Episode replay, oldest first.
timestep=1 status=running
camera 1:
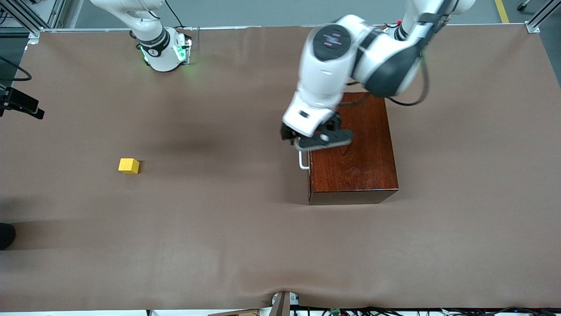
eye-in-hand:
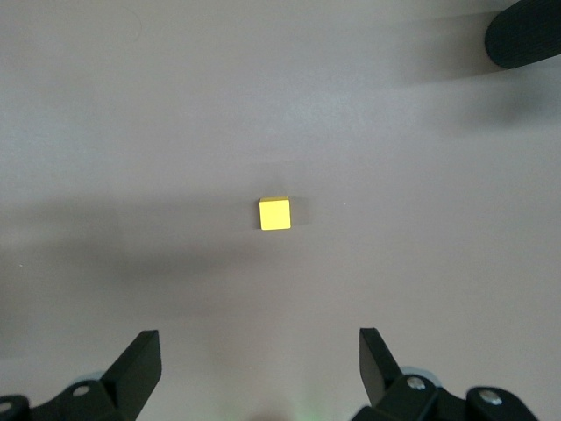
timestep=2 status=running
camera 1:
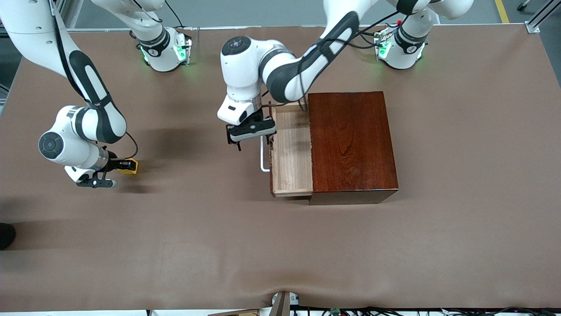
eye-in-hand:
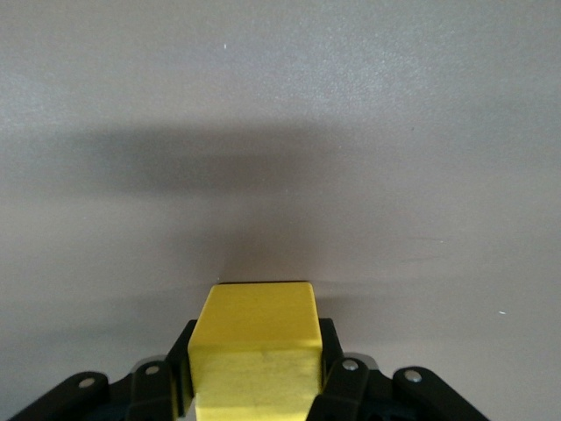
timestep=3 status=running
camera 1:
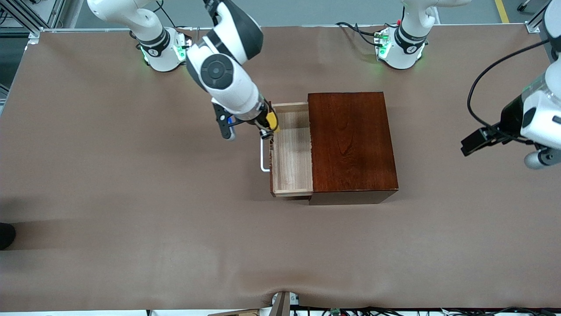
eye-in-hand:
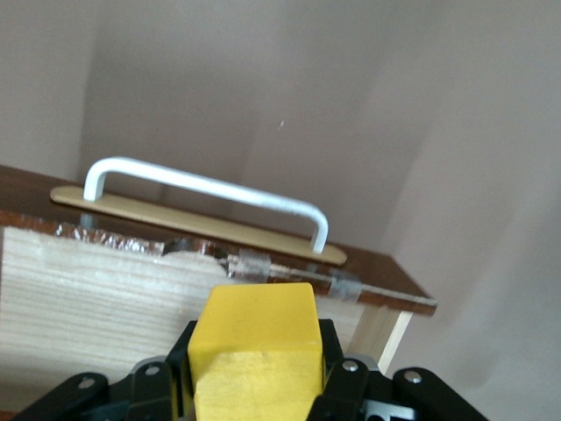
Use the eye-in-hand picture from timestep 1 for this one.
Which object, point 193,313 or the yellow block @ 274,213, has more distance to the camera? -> The farther one is point 193,313.
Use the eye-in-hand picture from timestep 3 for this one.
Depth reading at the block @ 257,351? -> Estimated at 11.6 centimetres.
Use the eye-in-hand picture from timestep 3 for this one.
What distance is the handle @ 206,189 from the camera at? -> It's roughly 22.3 centimetres from the lens.
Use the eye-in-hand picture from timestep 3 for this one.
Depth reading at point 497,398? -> It's about 51.4 centimetres away.
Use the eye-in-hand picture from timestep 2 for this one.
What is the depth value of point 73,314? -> Maybe 17.1 centimetres.
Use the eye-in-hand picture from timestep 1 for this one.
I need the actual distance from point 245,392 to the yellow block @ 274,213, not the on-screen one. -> Roughly 39.1 centimetres.
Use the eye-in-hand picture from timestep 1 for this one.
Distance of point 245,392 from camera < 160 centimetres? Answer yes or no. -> Yes.
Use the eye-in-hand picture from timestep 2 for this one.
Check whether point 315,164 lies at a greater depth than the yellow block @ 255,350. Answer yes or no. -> Yes.
